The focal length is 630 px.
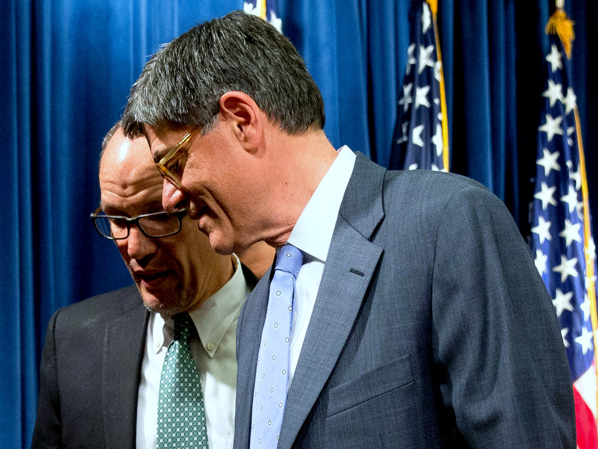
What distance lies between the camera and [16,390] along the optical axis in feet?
6.64

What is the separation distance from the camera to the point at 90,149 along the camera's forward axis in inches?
89.2

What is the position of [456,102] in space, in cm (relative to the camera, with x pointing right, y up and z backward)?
(80, 62, -322)

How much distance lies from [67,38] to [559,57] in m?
2.38

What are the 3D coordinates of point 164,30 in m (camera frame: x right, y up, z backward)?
(-0.52, 0.75, -2.42)

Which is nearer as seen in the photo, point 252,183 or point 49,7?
point 252,183

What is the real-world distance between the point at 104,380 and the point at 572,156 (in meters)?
2.60

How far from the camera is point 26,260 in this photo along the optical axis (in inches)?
82.5

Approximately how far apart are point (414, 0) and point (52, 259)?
6.60 feet

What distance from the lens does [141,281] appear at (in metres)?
1.63

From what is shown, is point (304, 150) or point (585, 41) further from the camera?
point (585, 41)

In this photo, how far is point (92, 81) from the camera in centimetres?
229

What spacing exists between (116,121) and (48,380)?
1.00m

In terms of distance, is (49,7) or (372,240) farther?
(49,7)

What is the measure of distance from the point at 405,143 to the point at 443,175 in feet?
6.30

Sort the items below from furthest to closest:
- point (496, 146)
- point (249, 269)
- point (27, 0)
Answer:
point (496, 146), point (27, 0), point (249, 269)

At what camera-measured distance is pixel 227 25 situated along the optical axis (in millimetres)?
1147

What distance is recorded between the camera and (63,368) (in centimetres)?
168

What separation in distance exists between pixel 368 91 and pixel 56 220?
1525mm

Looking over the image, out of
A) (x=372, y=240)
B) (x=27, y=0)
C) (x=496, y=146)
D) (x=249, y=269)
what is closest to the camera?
(x=372, y=240)

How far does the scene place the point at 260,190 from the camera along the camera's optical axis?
1.12 m

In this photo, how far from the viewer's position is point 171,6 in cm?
243

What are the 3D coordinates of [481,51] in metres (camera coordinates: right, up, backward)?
(0.91, 0.86, -3.16)
